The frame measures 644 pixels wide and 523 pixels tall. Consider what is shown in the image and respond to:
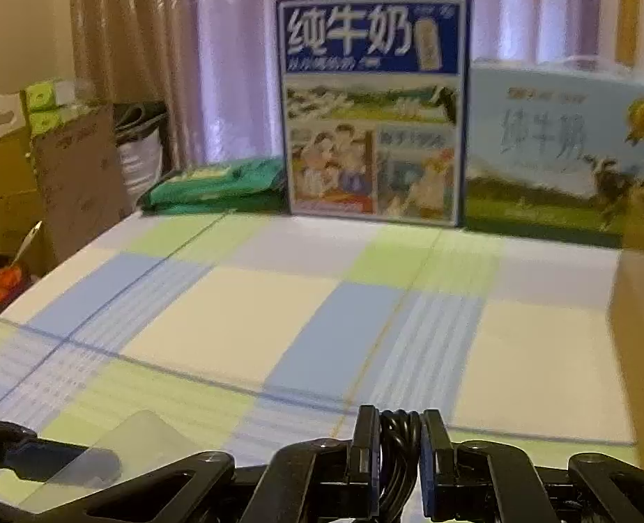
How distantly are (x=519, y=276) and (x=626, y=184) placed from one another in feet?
0.56

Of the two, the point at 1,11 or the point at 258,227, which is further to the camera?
the point at 1,11

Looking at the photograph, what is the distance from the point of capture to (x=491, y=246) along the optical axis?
0.57 m

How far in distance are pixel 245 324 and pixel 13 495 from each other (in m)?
0.25

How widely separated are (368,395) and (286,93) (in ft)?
1.28

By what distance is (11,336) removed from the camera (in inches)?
18.53

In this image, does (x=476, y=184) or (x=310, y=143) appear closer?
(x=476, y=184)

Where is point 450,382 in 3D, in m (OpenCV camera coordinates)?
(0.096, 0.091, 0.376)

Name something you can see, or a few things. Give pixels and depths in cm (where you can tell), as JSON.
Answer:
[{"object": "black cable", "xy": [400, 425]}, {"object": "clear plastic box", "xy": [135, 442]}, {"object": "tablecloth", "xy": [258, 315], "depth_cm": 47.9}]

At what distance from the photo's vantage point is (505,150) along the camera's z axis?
0.55 metres

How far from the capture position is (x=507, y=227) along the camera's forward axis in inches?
23.02

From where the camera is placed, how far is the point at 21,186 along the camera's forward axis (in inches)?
44.34

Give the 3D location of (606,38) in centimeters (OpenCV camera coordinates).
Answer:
(67.0, -56.4, 105.3)

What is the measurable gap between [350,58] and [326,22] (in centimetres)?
5.2

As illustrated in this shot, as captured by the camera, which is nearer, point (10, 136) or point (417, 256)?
point (417, 256)

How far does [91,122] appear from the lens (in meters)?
1.31

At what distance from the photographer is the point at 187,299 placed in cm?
51.5

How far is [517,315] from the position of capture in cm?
44.4
